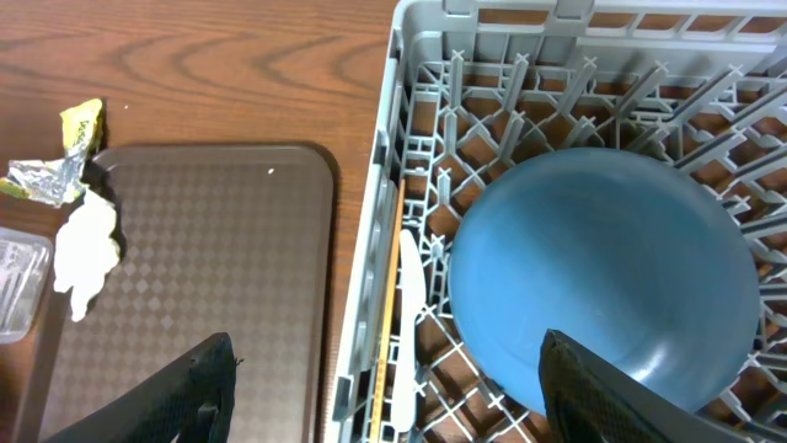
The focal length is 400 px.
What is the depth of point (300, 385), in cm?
37.2
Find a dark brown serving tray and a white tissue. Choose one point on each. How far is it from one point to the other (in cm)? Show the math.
Dark brown serving tray: pixel (225, 207), depth ≈ 42.5 cm
White tissue: pixel (86, 247), depth ≈ 41.8 cm
Offset in the image plane ≈ 15.2 cm
Depth offset = 42.5 - 41.8 = 0.7 cm
Total distance = √(offset in the image plane² + depth offset²) = √(15.2² + 0.7²) = 15.2 cm
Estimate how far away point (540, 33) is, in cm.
36.6
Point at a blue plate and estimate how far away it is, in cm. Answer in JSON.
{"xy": [603, 256], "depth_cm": 23.8}
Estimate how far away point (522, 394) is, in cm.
26.6
